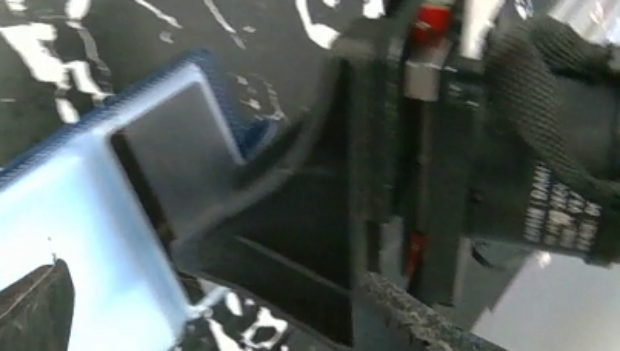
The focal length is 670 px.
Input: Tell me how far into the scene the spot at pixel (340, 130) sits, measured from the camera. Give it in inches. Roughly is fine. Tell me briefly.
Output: Roughly 7 inches from the viewpoint.
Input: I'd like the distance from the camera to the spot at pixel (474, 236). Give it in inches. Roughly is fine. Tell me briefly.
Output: Approximately 8 inches.
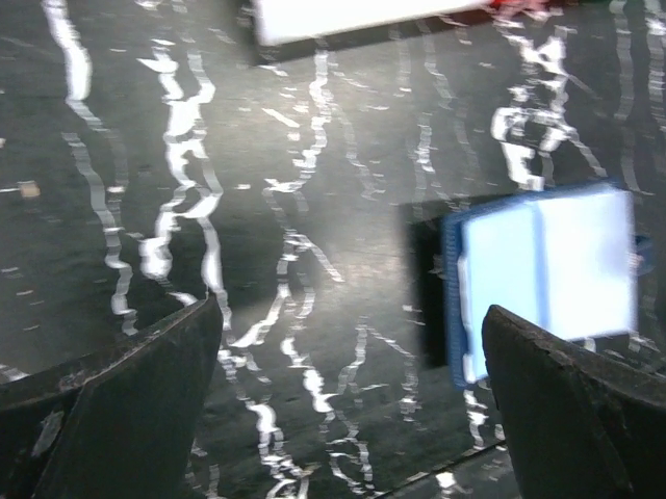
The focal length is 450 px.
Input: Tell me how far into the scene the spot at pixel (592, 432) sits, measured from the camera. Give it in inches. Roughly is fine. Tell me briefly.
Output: Roughly 3 inches from the viewpoint.
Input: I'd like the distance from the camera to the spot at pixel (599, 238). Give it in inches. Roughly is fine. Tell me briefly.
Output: Approximately 11 inches.
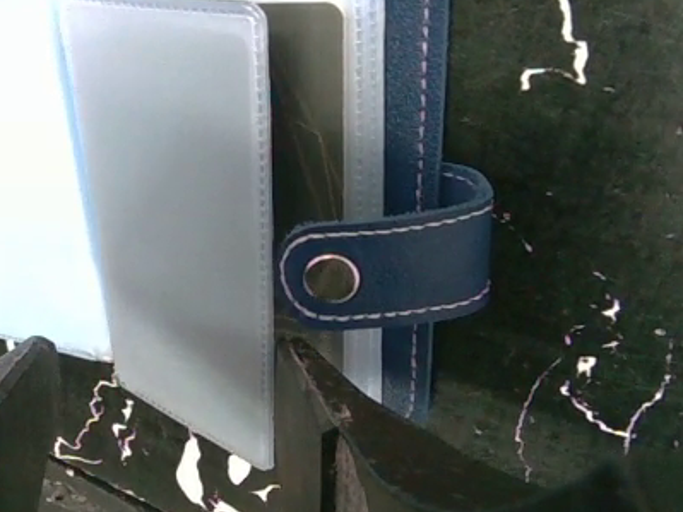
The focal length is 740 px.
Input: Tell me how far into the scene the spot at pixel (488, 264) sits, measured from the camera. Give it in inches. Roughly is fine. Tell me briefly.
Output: Roughly 6 inches from the viewpoint.
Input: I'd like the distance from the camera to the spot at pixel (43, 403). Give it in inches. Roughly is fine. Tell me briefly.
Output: Approximately 5 inches.
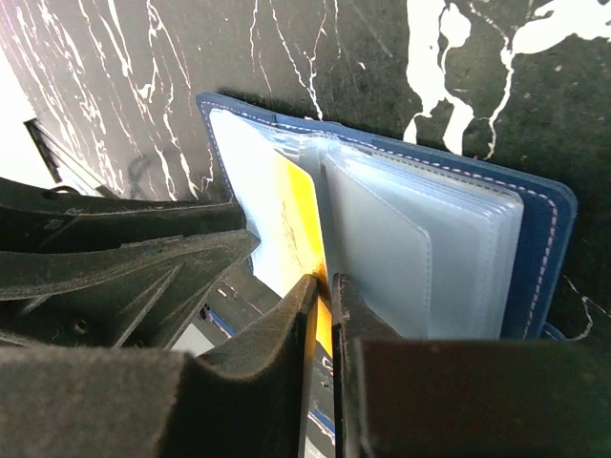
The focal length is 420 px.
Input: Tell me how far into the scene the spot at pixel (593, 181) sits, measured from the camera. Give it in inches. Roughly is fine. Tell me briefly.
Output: Roughly 3 inches from the viewpoint.
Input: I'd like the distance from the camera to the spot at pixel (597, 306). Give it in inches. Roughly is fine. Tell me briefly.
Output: Approximately 4 inches.
